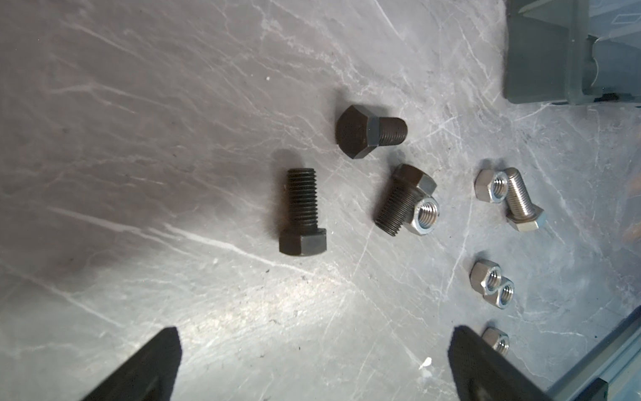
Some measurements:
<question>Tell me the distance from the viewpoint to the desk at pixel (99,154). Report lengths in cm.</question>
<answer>11.1 centimeters.</answer>
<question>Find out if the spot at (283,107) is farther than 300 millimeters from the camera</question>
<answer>No.</answer>
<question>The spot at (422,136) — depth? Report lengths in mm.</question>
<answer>192 millimeters.</answer>
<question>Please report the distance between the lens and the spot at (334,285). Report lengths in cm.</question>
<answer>17.6 centimeters.</answer>
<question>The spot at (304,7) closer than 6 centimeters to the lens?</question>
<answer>No.</answer>
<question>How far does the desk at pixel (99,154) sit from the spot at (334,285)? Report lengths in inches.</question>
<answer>5.3 inches.</answer>
